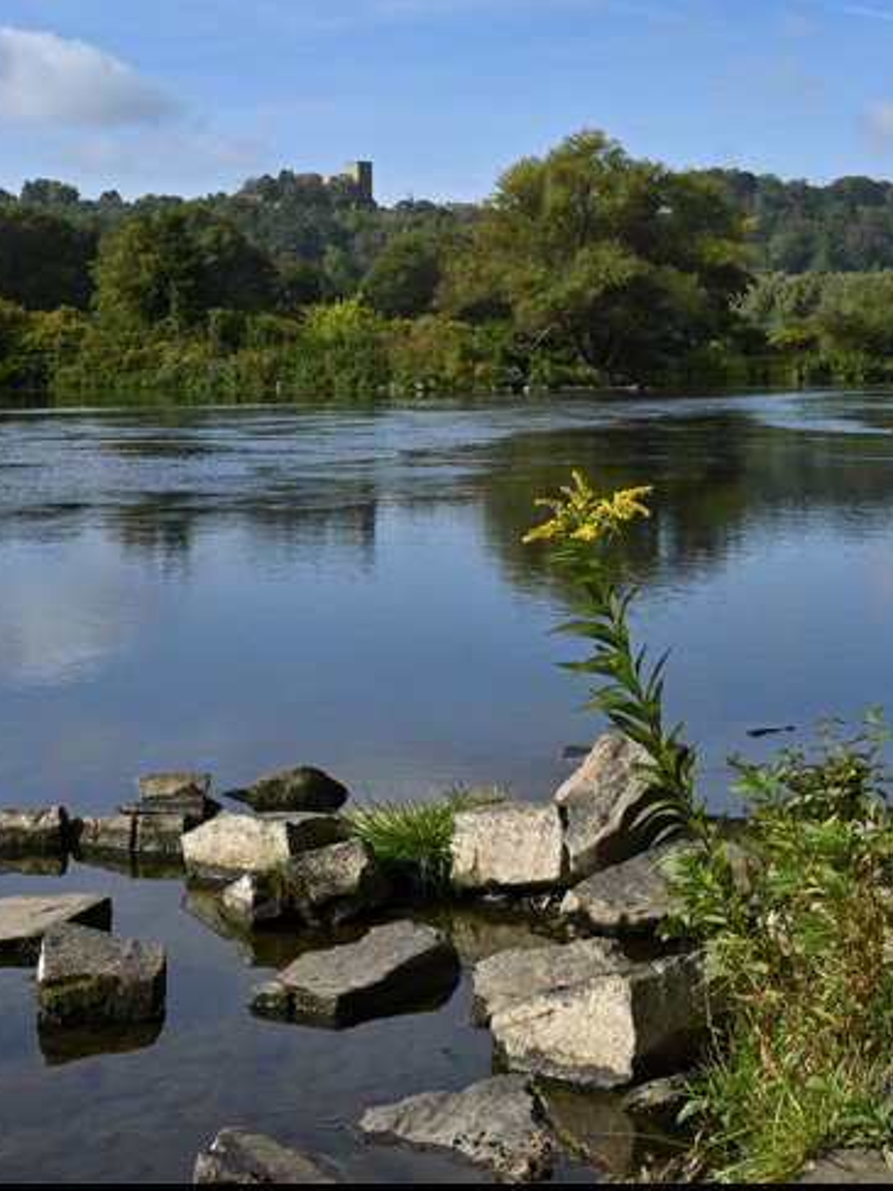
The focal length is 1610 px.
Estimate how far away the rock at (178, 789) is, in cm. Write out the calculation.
Edges: (136, 786), (211, 785)
Physical size ≈ 33.3 cm
Size in the image = √((211 − 136)² + (786 − 785)²) = 75 px
Distance = focal length × physical size / size in the image = 1610 × 33.3 / 75 = 714.8 cm
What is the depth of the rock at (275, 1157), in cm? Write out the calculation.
Edges: (192, 1181), (347, 1181)
Physical size ≈ 38.1 cm
Size in the image = 347 − 192 = 155 px
Distance = focal length × physical size / size in the image = 1610 × 38.1 / 155 = 395.7 cm
